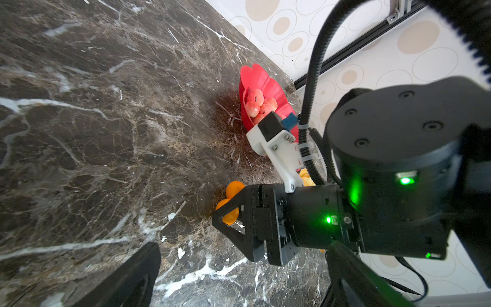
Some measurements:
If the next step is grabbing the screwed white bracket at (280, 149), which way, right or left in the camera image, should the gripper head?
right
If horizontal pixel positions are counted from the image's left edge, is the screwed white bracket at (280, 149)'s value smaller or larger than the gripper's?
larger
